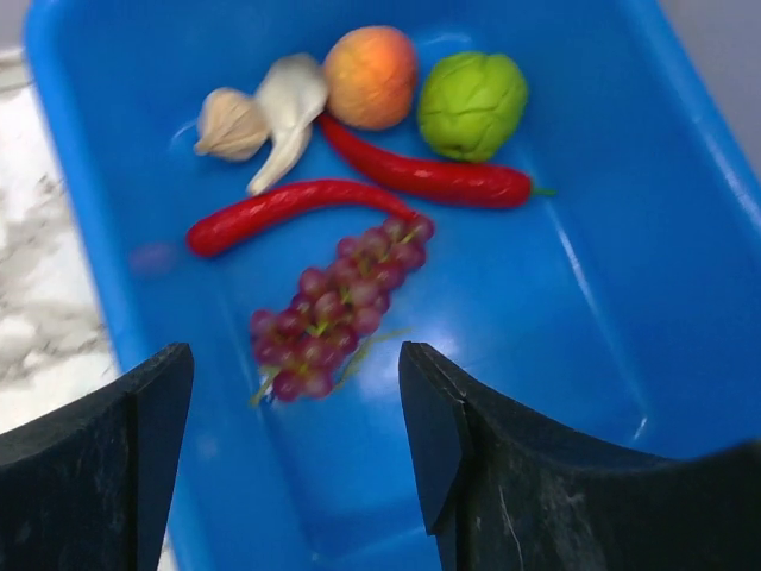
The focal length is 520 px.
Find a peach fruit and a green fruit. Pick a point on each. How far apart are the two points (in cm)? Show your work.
Peach fruit: pixel (371, 75), depth ≈ 32.3 cm
Green fruit: pixel (472, 104), depth ≈ 31.2 cm
Offset across the image ≈ 6.4 cm
Depth offset = 32.3 - 31.2 = 1.1 cm
Total distance = √(offset across the image² + depth offset²) = √(6.4² + 1.1²) = 6.5 cm
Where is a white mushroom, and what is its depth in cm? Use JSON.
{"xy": [288, 106], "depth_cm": 35.0}
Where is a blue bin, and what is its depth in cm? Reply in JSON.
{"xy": [715, 239], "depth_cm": 25.0}
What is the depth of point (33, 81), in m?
0.26
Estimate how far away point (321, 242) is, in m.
0.36
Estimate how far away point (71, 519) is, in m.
0.07
